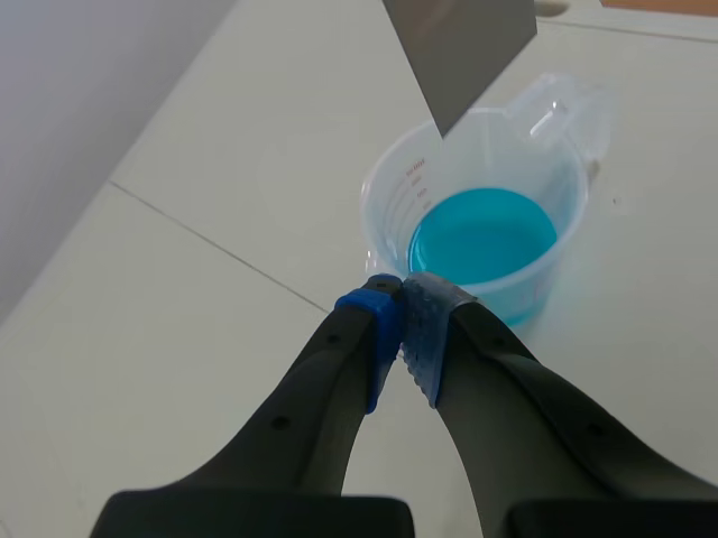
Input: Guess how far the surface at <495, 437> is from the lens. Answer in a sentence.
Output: The depth of the surface at <495, 437> is 0.077 m.
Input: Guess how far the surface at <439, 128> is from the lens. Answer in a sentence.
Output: The depth of the surface at <439, 128> is 0.205 m.
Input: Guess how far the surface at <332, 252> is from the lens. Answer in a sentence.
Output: The depth of the surface at <332, 252> is 0.300 m.
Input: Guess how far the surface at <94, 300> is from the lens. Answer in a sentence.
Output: The depth of the surface at <94, 300> is 0.369 m.
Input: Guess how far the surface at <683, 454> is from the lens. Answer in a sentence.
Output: The depth of the surface at <683, 454> is 0.193 m.
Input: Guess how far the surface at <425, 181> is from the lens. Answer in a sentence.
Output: The depth of the surface at <425, 181> is 0.236 m.
